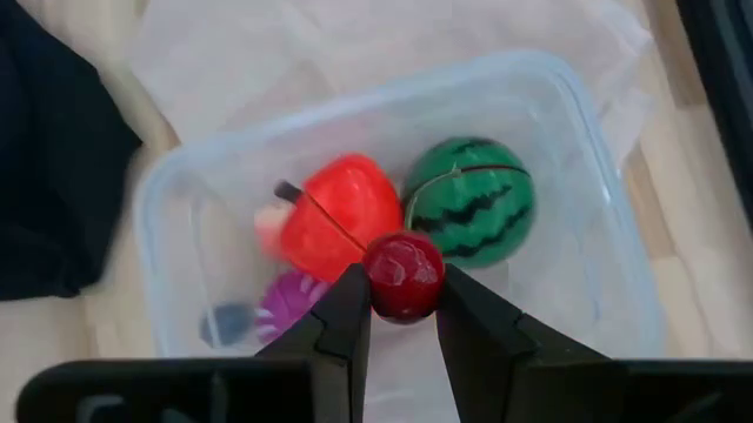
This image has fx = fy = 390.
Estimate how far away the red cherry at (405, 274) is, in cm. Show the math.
True span: about 2.2 cm
Edge pixels: (396, 234), (416, 320)
Span in the image = sqrt((416 - 396)^2 + (320 - 234)^2) = 88 px
Depth = focal length * true span / span in the image = 390 * 2.2 / 88 = 9.8 cm
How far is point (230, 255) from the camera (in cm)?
23.1
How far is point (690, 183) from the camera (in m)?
0.207
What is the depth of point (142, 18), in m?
0.249
